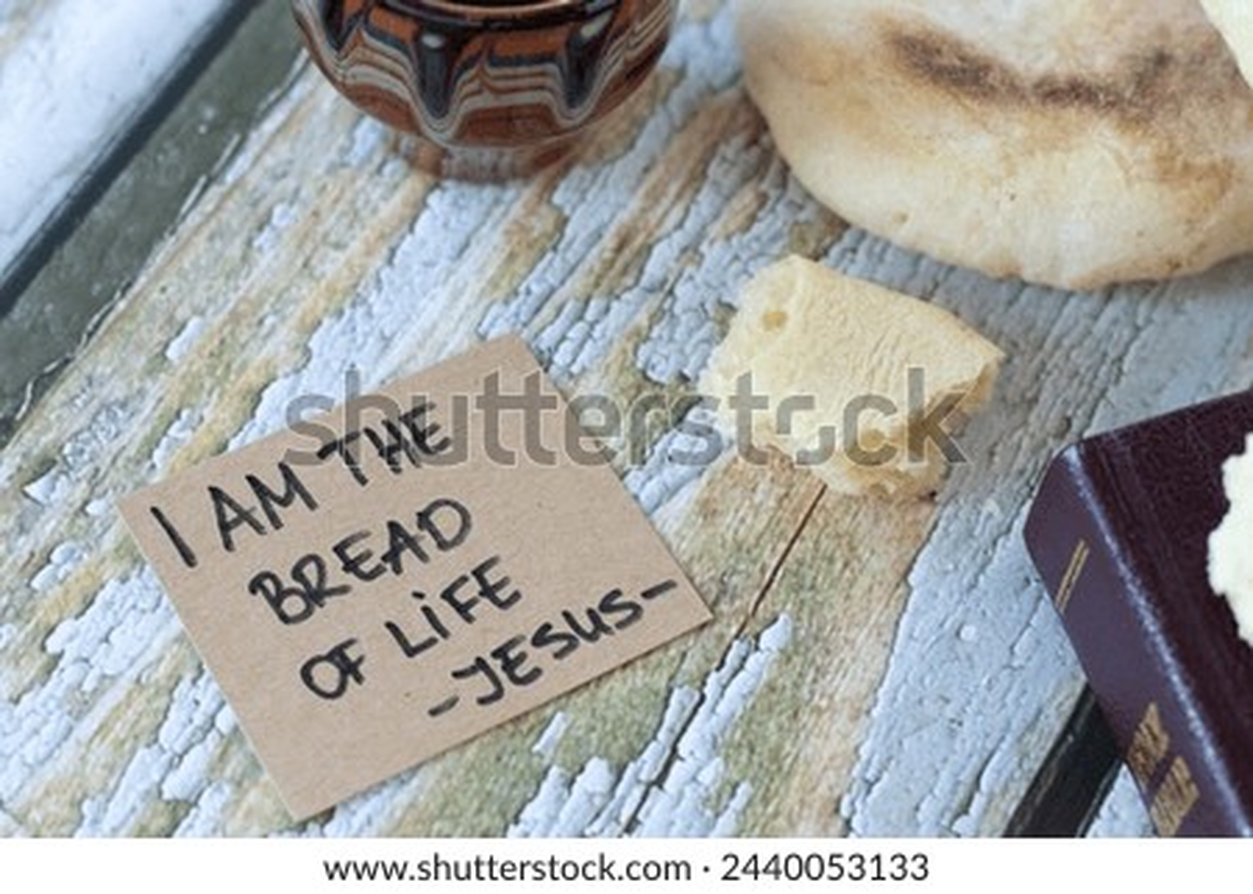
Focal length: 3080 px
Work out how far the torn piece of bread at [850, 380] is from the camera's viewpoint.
Roughly 24.4 inches.
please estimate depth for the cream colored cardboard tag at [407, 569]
24.0 inches from the camera.
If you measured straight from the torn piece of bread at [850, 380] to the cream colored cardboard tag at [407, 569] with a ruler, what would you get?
Estimated: 3.8 inches.
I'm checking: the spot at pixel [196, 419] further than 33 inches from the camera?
No
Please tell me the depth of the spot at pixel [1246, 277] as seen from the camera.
It's 26.1 inches away.
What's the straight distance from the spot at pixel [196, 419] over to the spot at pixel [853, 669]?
roughly 5.7 inches
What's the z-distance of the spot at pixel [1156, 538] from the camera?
Close to 22.8 inches.
